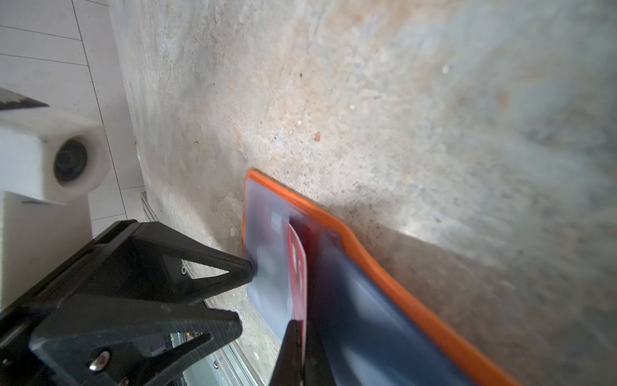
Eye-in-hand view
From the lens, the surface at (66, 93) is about 42 cm away.
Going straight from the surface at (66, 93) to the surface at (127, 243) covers 49 cm.
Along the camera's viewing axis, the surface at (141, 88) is 32 cm out.
